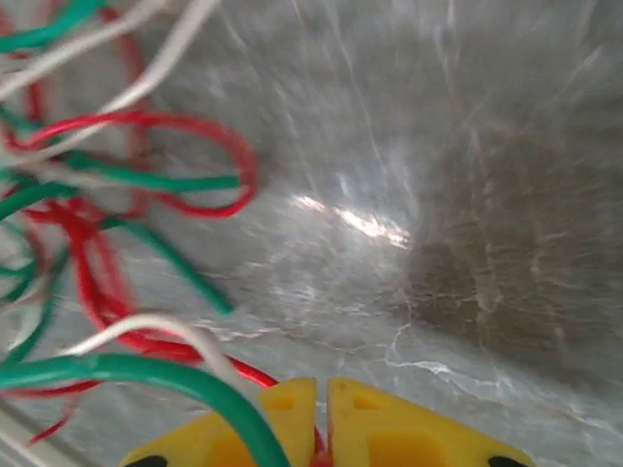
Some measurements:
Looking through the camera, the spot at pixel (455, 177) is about 9 cm away.
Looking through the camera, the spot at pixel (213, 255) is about 13 cm away.
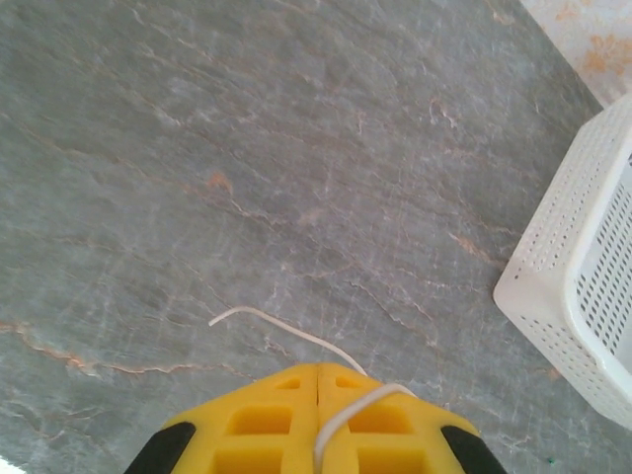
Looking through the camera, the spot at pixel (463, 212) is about 38 cm away.
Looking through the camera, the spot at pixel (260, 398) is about 7 cm away.
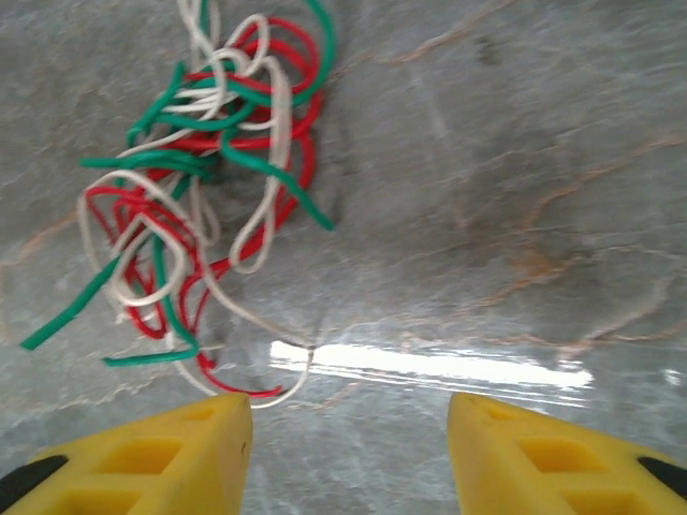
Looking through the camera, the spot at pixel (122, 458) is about 7 cm away.
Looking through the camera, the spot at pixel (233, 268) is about 16 cm away.
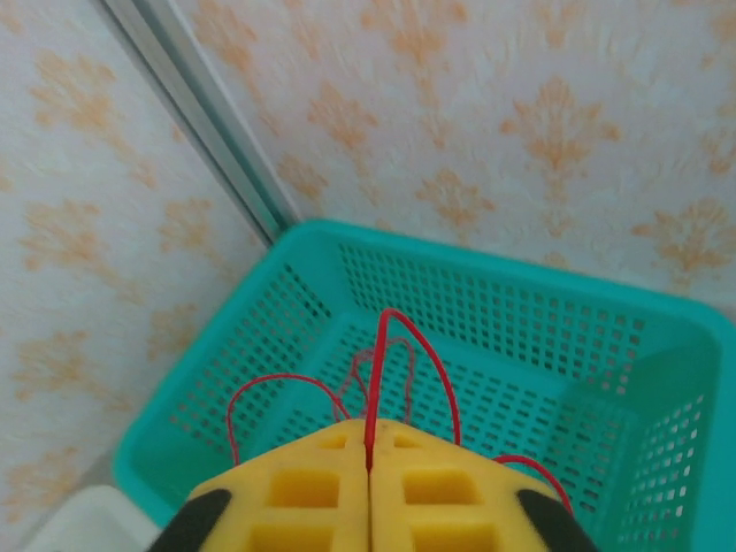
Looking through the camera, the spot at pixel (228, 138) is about 37 cm away.
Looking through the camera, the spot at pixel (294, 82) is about 30 cm away.
